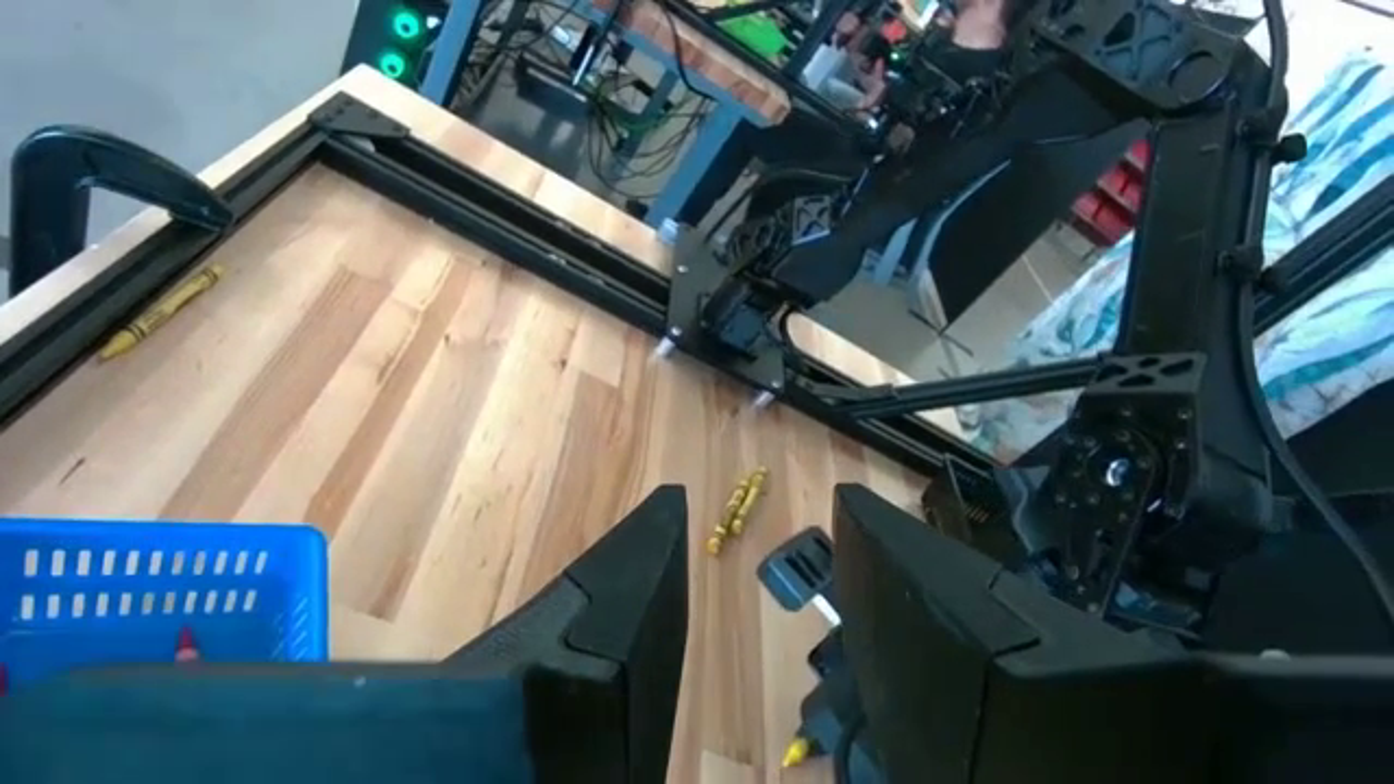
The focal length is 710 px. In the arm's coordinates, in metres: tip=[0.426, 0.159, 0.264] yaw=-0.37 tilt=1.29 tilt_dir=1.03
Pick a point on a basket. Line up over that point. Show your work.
Basket: pixel (109, 584)
Where the gripper would land: below the image
Error right in the image: about -0.137 m
Error up in the image: about 0.090 m
Image right, in the arm's axes = (cos(yaw), sin(yaw)) = (cos(-0.37), sin(-0.37)) = (0.932, -0.362)
Image up, in the arm's axes = (-sin(yaw), cos(yaw)) = (0.362, 0.932)
Move = error right * image right + error up * image up = -0.137 * (0.932, -0.362) + 0.090 * (0.362, 0.932) = (-0.095, 0.133) m
Goal = tip + move = (0.426, 0.159) + (-0.095, 0.133) = (0.331, 0.292) m
Distance to move = sqrt((-0.095)^2 + 0.133^2) = 0.163 m
Lined up to begin with (within 0.02 m)? 0.163 >= 0.02, so no
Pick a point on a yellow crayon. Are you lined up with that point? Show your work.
Yellow crayon: pixel (138, 329)
Where the gripper would land: below the image
Error right in the image: about -0.207 m
Error up in the image: about 0.233 m
Image right, in the arm's axes = (cos(yaw), sin(yaw)) = (cos(-0.37), sin(-0.37)) = (0.932, -0.362)
Image up, in the arm's axes = (-sin(yaw), cos(yaw)) = (0.362, 0.932)
Move = error right * image right + error up * image up = -0.207 * (0.932, -0.362) + 0.233 * (0.362, 0.932) = (-0.109, 0.292) m
Goal = tip + move = (0.426, 0.159) + (-0.109, 0.292) = (0.317, 0.451) m
Distance to move = sqrt((-0.109)^2 + 0.292^2) = 0.312 m
Lined up (within 0.02 m)? 0.312 >= 0.02, so no
